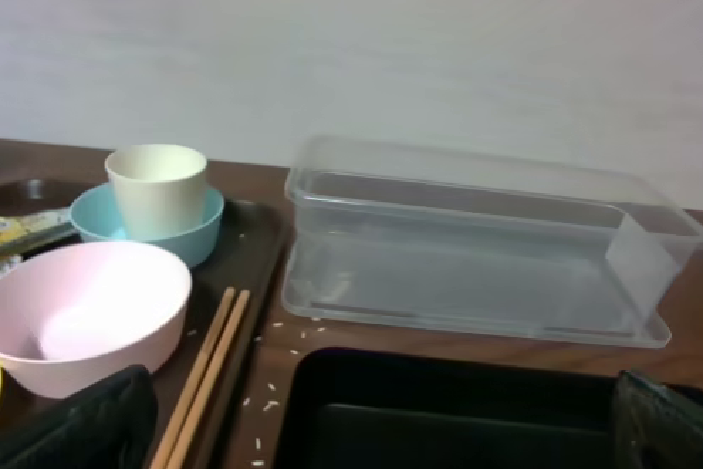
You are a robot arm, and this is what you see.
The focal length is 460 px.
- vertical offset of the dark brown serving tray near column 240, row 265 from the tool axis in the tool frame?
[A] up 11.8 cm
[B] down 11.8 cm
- B
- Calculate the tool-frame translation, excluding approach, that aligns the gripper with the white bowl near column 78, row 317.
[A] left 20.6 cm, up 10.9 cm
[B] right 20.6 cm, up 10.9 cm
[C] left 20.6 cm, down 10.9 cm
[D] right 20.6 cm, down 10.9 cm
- C
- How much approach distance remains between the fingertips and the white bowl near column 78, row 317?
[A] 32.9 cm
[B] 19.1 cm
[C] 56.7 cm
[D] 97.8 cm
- B
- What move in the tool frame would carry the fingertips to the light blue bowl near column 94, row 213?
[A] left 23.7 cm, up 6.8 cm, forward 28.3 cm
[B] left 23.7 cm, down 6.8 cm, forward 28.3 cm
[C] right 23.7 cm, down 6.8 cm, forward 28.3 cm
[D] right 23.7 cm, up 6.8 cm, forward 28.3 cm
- B
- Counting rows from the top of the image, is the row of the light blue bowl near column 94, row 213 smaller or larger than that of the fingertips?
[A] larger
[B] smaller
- B
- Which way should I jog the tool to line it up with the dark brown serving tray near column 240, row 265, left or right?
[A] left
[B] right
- A
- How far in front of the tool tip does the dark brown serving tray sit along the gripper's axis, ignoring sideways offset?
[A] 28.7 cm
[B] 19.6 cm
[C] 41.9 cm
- A
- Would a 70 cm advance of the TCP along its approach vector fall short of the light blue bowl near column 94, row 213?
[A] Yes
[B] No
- B
